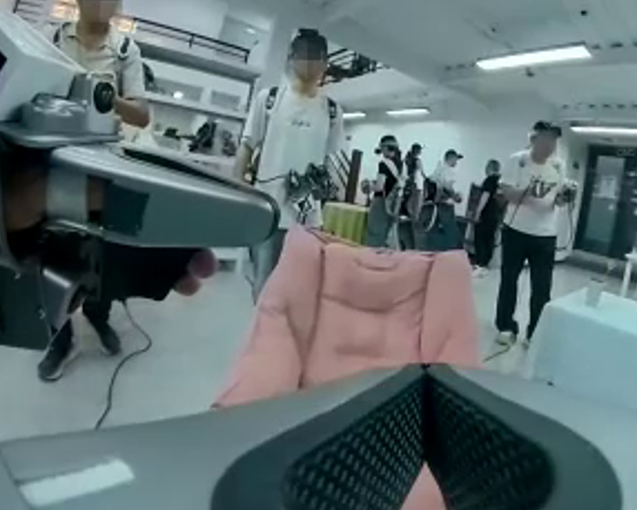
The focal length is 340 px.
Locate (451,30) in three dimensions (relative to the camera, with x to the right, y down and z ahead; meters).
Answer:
(1.406, -2.611, 3.151)

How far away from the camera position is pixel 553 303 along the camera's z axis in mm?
1285

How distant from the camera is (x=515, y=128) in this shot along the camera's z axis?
4.314m

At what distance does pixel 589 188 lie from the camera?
15.006 feet

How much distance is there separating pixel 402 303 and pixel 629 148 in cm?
577.7

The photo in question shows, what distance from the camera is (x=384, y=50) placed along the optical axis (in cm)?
385.6

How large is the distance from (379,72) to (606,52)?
3407 millimetres

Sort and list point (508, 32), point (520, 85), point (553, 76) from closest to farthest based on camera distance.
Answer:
point (508, 32) < point (553, 76) < point (520, 85)

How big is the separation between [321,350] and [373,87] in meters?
4.971

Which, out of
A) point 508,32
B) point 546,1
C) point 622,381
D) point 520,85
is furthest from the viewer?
point 520,85

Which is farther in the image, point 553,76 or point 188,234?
point 553,76

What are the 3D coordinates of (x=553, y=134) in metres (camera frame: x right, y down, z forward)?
(1.554, -0.801, 1.797)

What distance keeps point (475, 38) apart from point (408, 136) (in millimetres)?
2867

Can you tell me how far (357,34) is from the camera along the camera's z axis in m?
3.647

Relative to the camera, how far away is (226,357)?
1.993 metres

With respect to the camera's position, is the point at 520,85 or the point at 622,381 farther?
the point at 520,85

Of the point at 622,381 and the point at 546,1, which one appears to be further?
the point at 546,1

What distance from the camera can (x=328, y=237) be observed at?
3.922ft

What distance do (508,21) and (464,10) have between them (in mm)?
493

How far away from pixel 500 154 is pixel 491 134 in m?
0.389

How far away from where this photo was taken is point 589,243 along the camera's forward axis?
4671 millimetres

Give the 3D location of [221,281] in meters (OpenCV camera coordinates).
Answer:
(-0.860, 0.241, 3.114)

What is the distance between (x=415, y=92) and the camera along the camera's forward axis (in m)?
4.667
